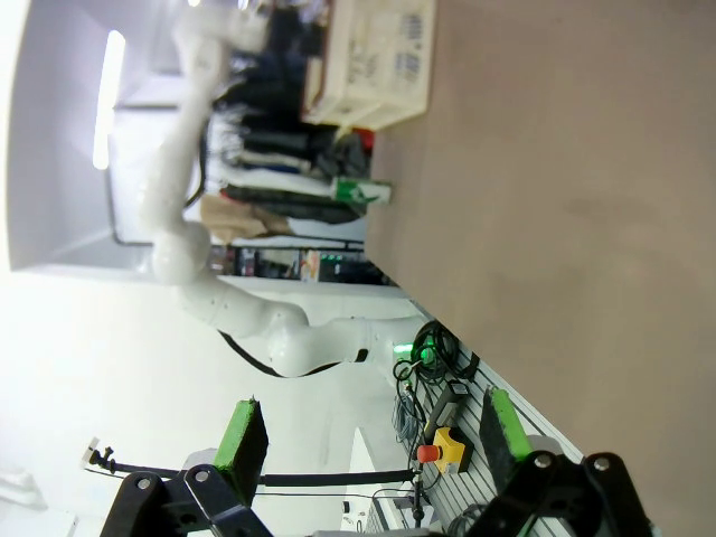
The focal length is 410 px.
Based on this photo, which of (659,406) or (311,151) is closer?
(659,406)

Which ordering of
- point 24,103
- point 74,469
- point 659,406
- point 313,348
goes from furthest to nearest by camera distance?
point 74,469, point 24,103, point 313,348, point 659,406

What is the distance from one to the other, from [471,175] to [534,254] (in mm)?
191

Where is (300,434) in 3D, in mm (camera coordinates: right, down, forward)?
(-287, 775, 1951)

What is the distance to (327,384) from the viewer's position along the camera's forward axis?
1.91m

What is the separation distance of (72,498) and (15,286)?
4.383ft

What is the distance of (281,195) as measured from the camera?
1.67m

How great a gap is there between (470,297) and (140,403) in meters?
1.77

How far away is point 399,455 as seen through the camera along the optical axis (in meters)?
1.10

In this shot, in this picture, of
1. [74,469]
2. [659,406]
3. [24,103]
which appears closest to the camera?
[659,406]

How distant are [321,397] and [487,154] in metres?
1.62

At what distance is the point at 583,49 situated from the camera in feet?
1.06

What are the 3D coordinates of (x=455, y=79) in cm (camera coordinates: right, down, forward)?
(15.9, -32.4, 60.9)

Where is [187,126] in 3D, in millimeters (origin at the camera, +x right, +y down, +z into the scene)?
(-322, -287, 701)

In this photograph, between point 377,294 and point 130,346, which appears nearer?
point 130,346

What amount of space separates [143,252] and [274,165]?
0.97m

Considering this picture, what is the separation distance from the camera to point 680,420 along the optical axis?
0.720 feet

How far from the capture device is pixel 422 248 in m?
0.74

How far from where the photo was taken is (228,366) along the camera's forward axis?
1783 mm

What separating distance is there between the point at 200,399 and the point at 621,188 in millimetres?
1890

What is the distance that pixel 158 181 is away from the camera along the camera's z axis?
693 millimetres

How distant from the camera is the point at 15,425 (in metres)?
1.63
